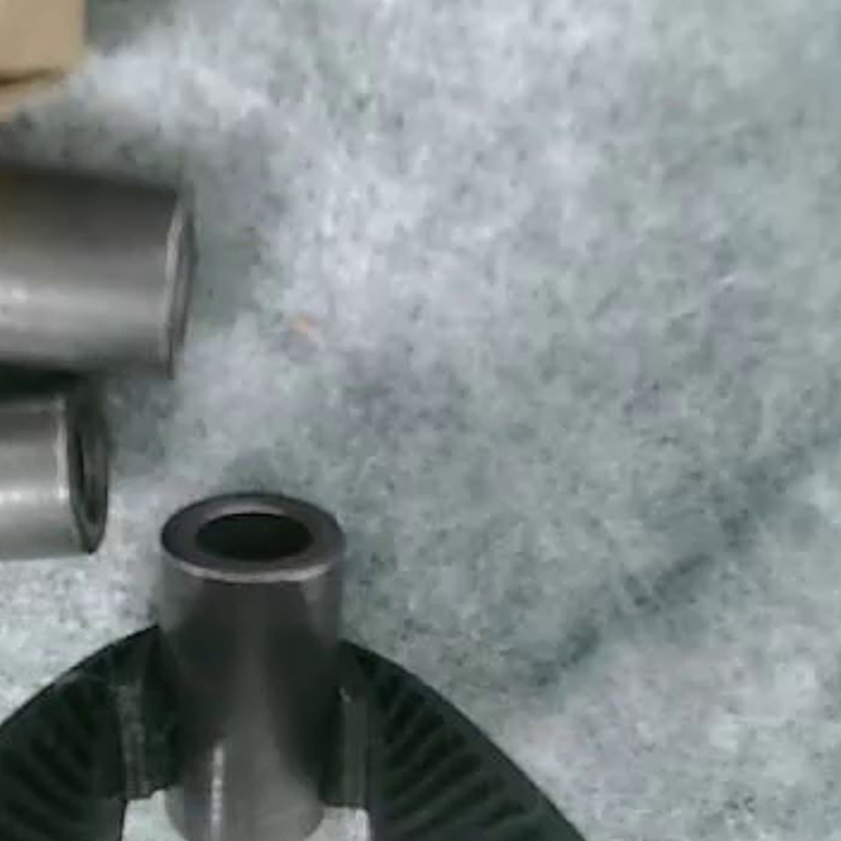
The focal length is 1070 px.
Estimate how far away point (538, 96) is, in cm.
9.9
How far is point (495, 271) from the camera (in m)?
0.105
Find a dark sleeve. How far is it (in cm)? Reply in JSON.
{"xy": [252, 603], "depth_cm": 9.9}
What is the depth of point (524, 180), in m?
0.102
